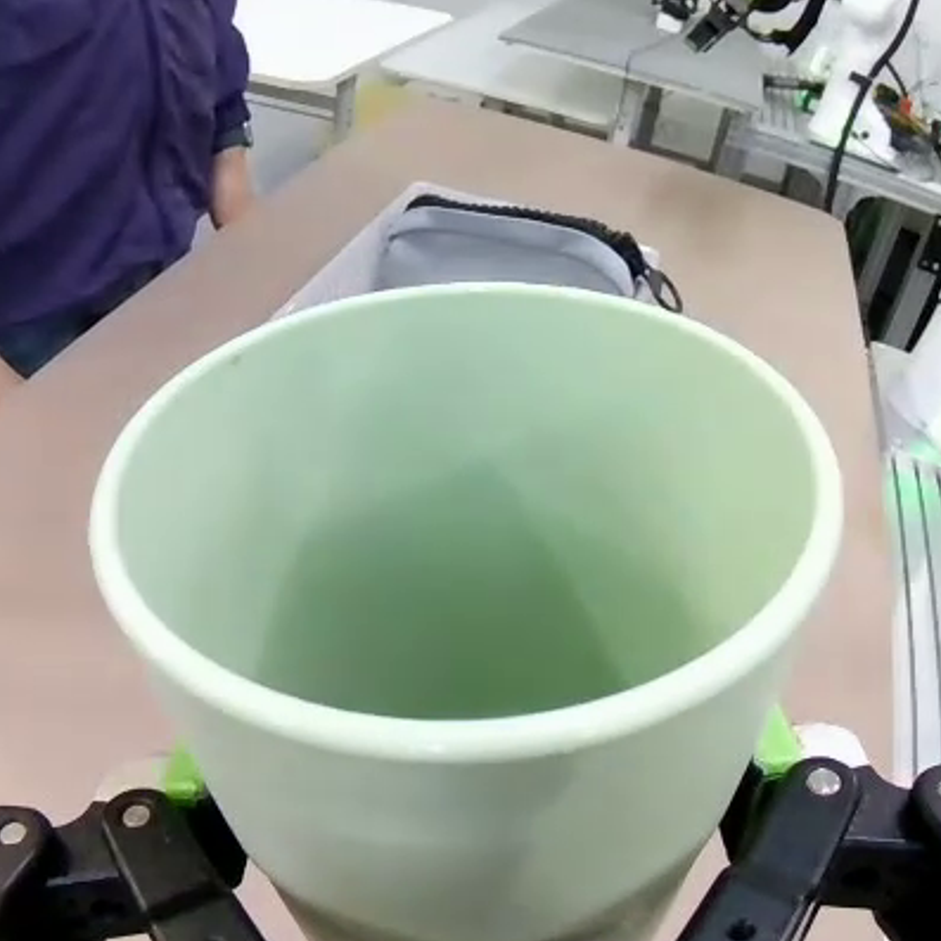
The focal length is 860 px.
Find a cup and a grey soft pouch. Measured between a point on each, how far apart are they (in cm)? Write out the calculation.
Cup: pixel (463, 560), depth: about 13.4 cm
Grey soft pouch: pixel (442, 240), depth: about 63.5 cm
Gap in the image plane: about 14.9 cm
Depth gap = 63.5 - 13.4 = 50.1 cm
Distance = sqrt(gap in the image plane^2 + depth gap^2) = sqrt(14.9^2 + 50.1^2) = 52.3 cm
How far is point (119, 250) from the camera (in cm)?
67.2
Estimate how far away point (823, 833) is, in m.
0.08
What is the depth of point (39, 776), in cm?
34.7
